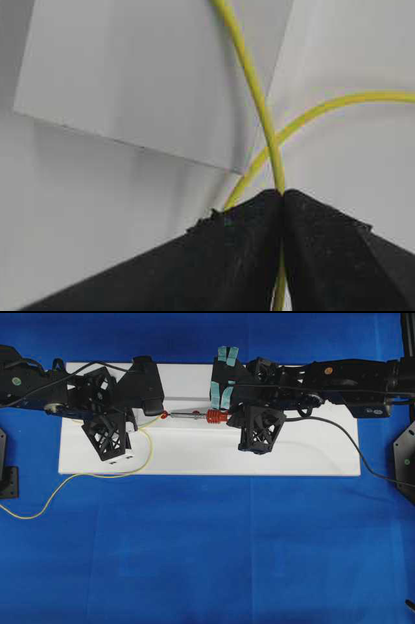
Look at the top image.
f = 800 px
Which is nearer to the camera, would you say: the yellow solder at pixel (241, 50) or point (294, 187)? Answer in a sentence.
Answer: In the comparison between the yellow solder at pixel (241, 50) and point (294, 187), the closer to the camera is the yellow solder at pixel (241, 50).
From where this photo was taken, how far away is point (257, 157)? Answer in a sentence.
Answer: By my estimate, point (257, 157) is 20cm from the camera.
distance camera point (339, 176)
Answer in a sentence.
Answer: In this image, the depth of point (339, 176) is roughly 20cm.
